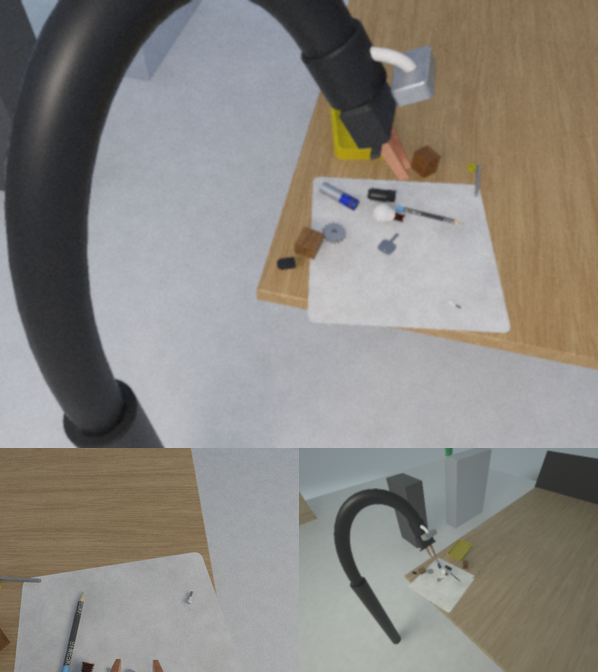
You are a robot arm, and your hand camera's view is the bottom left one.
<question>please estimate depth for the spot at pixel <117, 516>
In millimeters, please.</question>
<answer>The distance from the camera to the spot at pixel <117, 516> is 421 millimeters.</answer>
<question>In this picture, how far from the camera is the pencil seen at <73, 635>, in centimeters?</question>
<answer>The pencil seen at <73, 635> is at a depth of 30.4 centimeters.</answer>
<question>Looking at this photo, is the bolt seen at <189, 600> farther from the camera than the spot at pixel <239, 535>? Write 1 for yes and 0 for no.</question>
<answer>0</answer>
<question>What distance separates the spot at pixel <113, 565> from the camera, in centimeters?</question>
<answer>The distance from the camera to the spot at pixel <113, 565> is 36.8 centimeters.</answer>
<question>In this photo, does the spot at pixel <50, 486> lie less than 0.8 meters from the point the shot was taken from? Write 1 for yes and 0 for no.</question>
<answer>1</answer>
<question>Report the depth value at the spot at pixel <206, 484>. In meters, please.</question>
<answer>Along the camera's viewing axis, the spot at pixel <206, 484> is 1.799 meters out.</answer>
